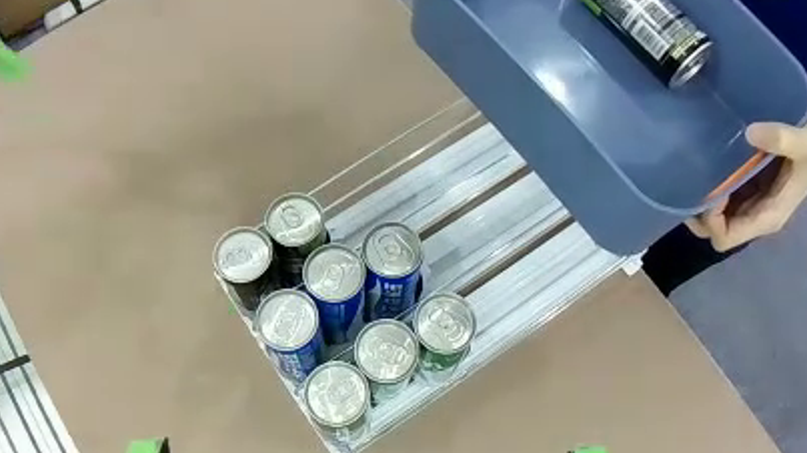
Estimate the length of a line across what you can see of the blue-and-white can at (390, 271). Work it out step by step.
Real size ≈ 4.5 cm
Edge pixels: (367, 271), (421, 271)
Size in the image = 421 - 367 = 54 px
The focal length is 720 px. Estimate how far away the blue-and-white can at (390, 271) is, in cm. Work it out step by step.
Depth = focal length * real size / size in the image = 720 * 4.5 / 54 = 60.0 cm
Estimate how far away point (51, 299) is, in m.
0.744
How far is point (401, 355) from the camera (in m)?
0.569
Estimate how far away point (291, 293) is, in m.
0.589
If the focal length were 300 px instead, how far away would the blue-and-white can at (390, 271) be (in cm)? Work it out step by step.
Depth = focal length * real size / size in the image = 300 * 4.5 / 54 = 25.0 cm
